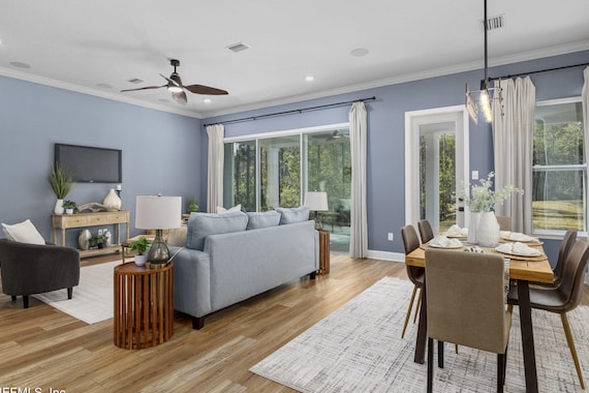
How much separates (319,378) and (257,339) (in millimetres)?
683

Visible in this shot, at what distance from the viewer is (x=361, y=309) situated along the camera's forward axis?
3293 mm

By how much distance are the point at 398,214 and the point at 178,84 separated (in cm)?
373

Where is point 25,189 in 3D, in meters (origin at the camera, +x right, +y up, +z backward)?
(-4.12, 0.10, -5.05)

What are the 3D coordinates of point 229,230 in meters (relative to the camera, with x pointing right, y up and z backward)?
(-0.60, -0.31, -3.14)

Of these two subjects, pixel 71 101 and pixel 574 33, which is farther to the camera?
pixel 71 101

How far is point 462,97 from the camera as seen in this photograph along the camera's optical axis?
4.93 m

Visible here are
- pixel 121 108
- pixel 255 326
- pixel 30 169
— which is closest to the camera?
pixel 255 326

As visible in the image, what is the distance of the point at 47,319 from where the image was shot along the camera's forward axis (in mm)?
2989

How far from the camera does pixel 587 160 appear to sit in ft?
13.7

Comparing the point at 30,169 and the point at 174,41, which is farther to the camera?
the point at 30,169

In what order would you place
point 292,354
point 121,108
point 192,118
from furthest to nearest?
point 192,118 → point 121,108 → point 292,354

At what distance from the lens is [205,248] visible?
2.85 m

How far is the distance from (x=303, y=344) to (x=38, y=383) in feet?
5.56

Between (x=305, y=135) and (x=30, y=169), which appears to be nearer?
(x=30, y=169)

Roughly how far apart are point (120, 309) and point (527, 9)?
14.9ft

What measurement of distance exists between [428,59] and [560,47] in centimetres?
150

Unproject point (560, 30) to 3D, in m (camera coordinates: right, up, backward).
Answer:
(2.96, 1.85, -3.88)

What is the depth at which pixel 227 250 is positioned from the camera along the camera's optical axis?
2.98 meters

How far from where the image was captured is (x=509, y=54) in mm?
4533

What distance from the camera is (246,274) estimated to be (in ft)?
10.6

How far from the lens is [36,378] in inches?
81.4

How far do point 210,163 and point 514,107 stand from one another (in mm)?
5747
